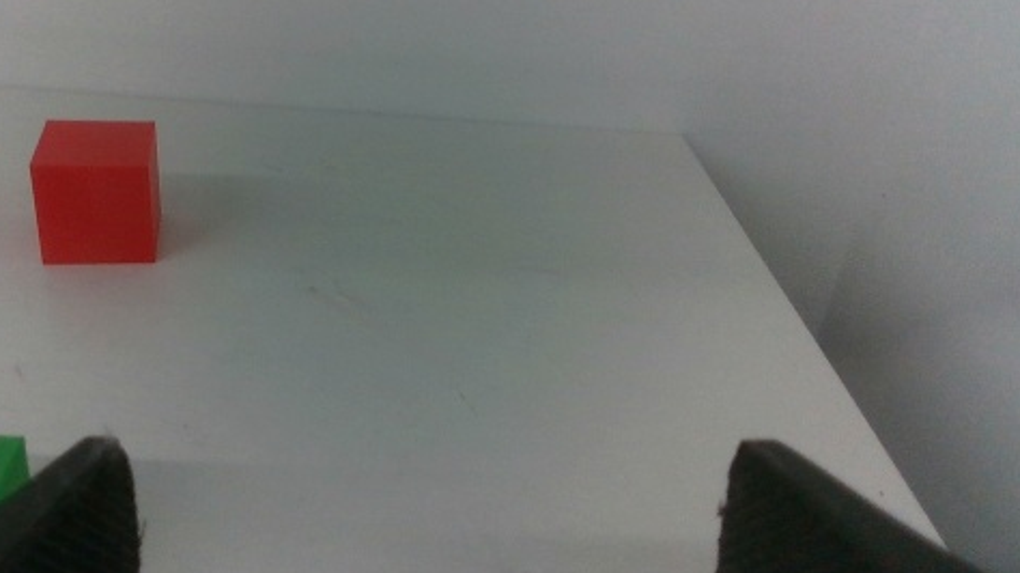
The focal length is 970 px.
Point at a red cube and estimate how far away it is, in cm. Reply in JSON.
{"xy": [93, 166], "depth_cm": 42.6}
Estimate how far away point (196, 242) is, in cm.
47.6
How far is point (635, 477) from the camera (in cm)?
37.0
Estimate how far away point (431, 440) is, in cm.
37.4
